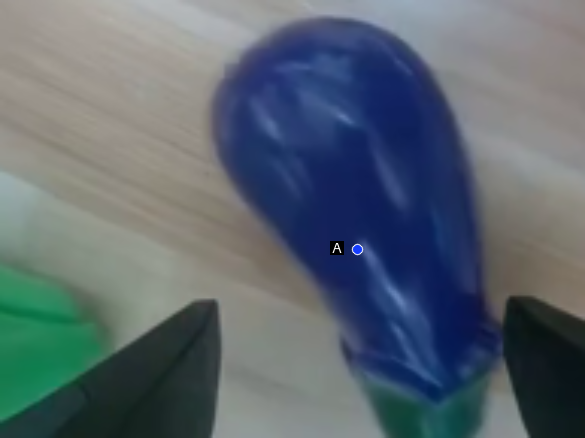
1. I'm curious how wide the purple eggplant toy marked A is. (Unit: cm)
2.8
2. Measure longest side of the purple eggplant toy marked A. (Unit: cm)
6.2
